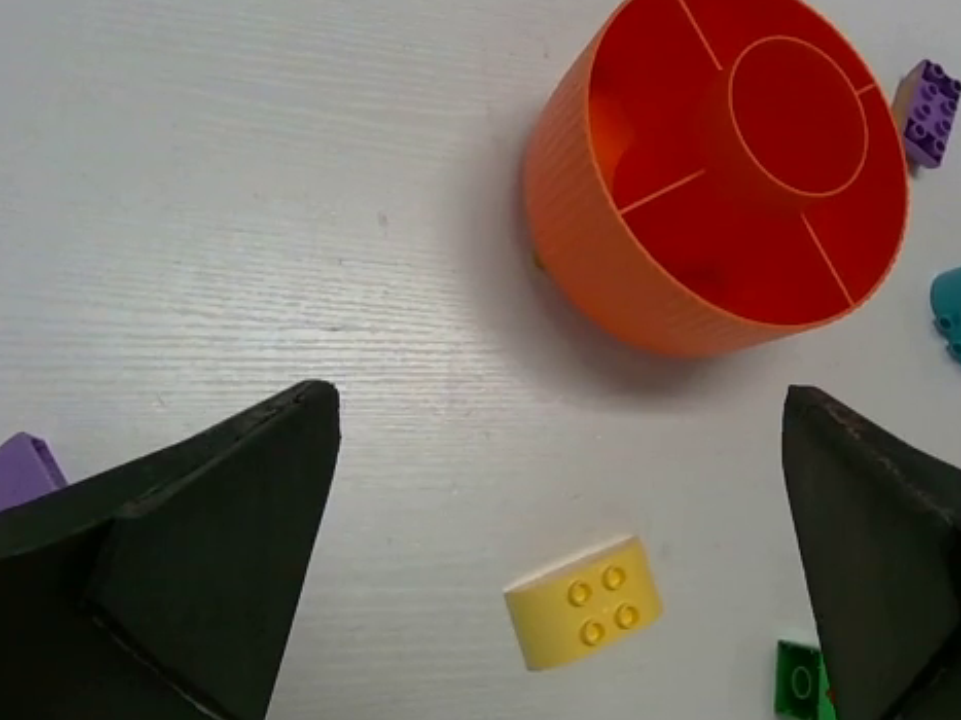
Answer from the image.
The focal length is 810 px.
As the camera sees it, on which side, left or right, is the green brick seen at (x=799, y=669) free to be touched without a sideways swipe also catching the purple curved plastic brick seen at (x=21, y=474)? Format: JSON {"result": "right"}
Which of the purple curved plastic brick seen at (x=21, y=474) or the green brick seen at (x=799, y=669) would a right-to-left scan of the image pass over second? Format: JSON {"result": "the purple curved plastic brick"}
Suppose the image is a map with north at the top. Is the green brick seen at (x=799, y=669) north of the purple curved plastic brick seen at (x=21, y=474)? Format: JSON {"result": "no"}
